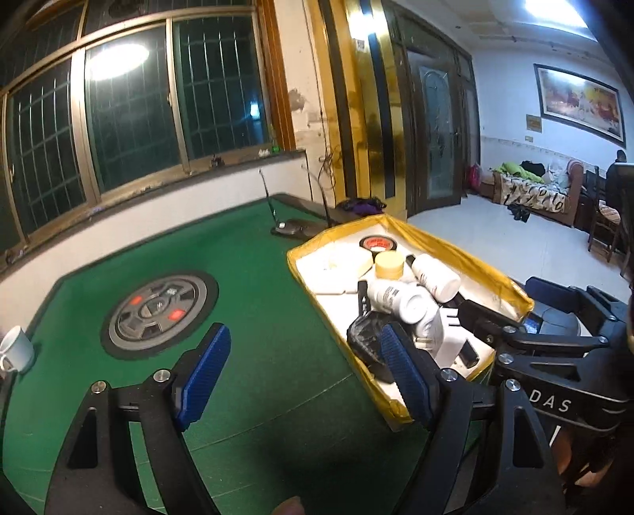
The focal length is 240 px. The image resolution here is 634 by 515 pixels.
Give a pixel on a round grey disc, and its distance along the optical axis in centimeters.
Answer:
[159, 313], 32.3 centimeters

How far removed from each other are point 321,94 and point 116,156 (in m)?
1.423

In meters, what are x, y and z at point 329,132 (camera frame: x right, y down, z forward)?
(0.179, -0.926, 1.588)

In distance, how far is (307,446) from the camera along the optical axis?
151 millimetres

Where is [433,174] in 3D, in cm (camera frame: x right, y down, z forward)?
(154.9, -104.2, 252.5)

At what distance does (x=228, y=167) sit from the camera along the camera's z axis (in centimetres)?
133.2

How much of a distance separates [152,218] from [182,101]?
0.754 m

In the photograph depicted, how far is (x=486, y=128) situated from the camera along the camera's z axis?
9.516 ft

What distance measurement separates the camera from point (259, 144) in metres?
1.515

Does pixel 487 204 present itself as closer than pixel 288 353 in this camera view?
No

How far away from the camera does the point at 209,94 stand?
1.260 metres

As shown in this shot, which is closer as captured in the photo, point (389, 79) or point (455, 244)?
point (389, 79)

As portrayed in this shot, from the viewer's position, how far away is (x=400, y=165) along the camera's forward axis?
1607 millimetres

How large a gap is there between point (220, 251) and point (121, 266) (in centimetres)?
31.1

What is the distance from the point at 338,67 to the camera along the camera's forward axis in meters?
1.262

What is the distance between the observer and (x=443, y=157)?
2513 millimetres

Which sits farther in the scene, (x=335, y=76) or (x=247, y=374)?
(x=335, y=76)

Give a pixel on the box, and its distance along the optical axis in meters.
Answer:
(495, 273), 0.217 meters

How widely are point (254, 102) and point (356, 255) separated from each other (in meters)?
1.600

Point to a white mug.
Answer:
(16, 349)
